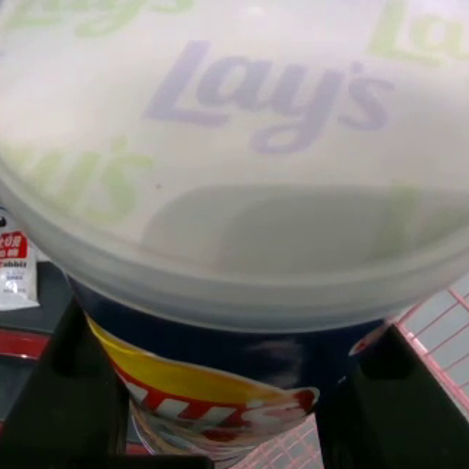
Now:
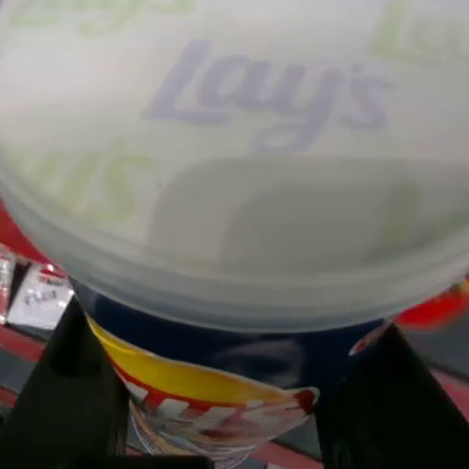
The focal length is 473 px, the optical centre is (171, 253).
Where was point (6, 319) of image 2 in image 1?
out of view
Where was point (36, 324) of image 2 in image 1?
out of view
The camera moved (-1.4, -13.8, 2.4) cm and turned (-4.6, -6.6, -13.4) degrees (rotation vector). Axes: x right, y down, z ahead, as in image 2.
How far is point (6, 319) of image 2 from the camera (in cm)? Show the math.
Match in image 1: out of view, so can't triangulate
Depth by eye ≈ 70.7 cm
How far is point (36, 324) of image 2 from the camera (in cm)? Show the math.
Match in image 1: out of view, so can't triangulate
Depth by eye ≈ 70.1 cm
